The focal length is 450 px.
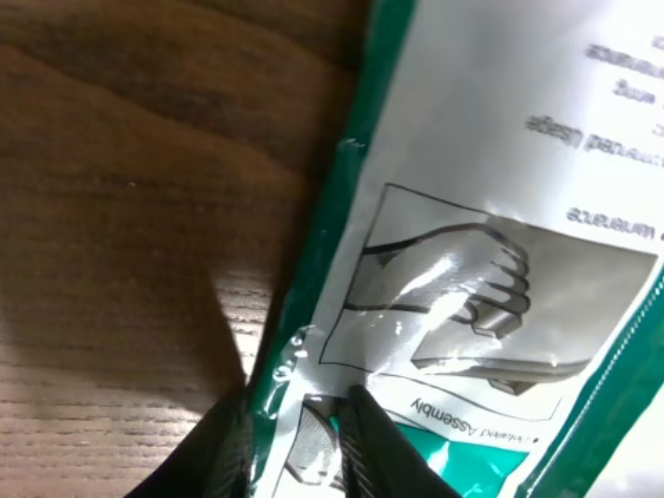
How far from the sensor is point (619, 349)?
9.5 centimetres

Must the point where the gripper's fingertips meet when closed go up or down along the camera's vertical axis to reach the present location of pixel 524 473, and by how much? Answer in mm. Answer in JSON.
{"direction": "down", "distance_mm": 17}

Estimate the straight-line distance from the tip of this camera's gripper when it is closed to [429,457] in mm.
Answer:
32

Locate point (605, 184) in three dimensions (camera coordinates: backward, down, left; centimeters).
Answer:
(-8.1, -1.1, -4.7)

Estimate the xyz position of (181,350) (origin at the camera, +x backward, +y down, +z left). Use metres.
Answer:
(-0.086, 0.020, 0.029)

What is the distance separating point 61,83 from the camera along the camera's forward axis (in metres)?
0.063

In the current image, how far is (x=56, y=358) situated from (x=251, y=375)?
0.122 ft

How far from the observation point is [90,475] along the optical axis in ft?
0.299

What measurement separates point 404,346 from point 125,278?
0.053 meters

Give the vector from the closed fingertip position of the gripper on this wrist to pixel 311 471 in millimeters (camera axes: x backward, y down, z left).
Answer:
(-5, 16, -5)

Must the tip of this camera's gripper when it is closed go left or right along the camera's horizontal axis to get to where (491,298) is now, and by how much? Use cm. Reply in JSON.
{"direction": "right", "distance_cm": 3.9}

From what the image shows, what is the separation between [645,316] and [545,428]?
1.21 inches

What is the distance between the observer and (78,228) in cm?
7.1

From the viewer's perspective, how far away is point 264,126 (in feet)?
0.242

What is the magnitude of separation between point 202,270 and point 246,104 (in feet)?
0.099

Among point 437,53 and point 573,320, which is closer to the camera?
point 437,53

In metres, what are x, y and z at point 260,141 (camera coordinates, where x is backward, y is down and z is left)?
(-0.075, -0.018, 0.012)

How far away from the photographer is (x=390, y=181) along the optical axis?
7.6cm

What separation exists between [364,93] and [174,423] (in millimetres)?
75

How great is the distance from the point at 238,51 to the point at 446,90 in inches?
1.30

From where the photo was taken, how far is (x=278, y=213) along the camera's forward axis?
0.080m

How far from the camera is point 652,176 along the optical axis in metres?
0.082

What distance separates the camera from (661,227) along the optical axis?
0.281 ft
